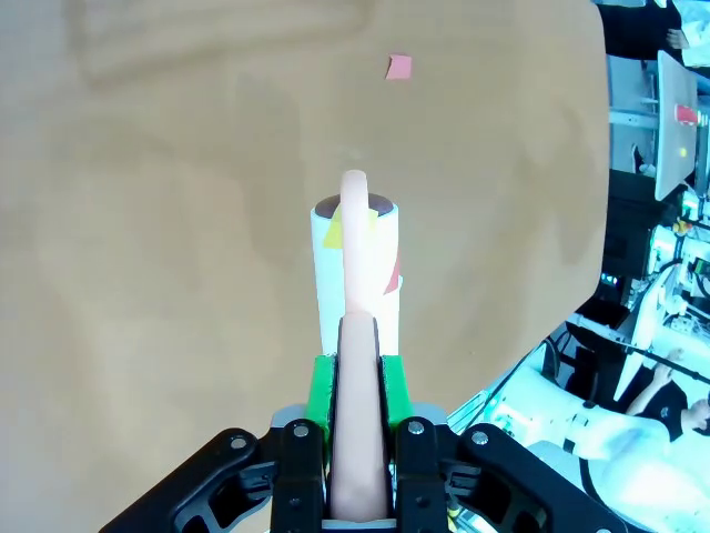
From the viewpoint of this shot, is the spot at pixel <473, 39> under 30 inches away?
yes

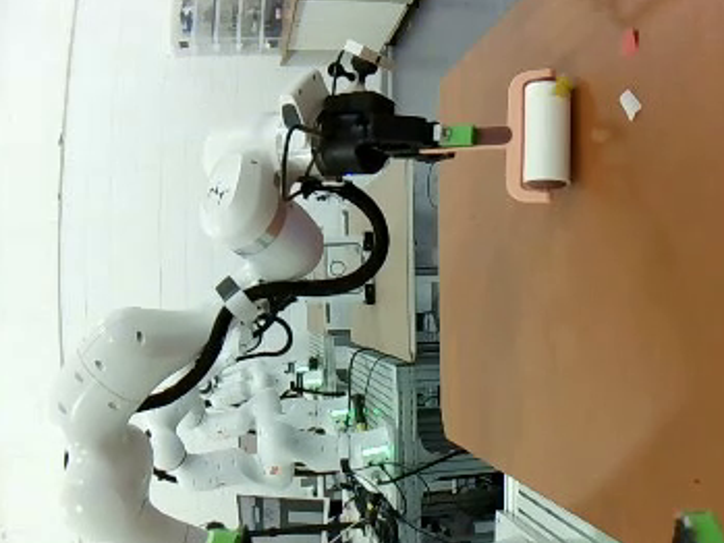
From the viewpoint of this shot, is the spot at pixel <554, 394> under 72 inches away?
yes

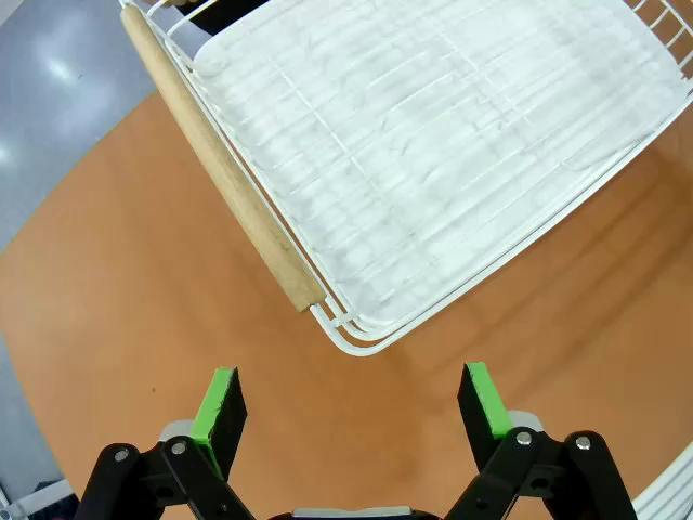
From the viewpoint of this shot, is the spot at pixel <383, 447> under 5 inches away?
no

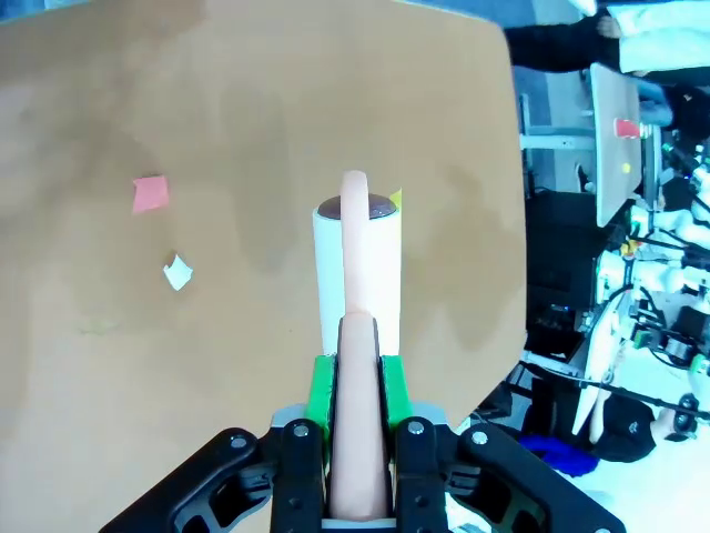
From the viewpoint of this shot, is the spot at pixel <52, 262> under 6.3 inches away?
no

